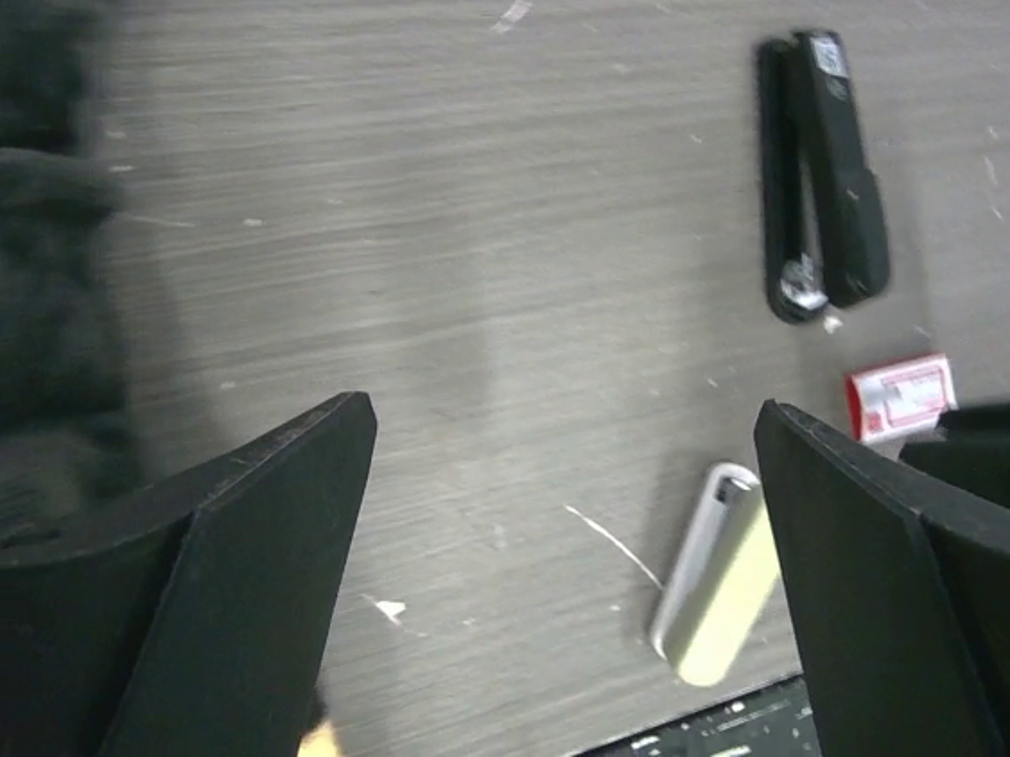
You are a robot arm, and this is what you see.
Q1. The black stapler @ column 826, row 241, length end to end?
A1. Approximately 14.1 centimetres.

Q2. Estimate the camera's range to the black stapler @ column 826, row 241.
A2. Approximately 34.8 centimetres.

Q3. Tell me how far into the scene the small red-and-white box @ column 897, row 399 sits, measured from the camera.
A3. Approximately 40.6 centimetres.

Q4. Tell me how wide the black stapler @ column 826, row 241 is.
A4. Approximately 5.9 centimetres.

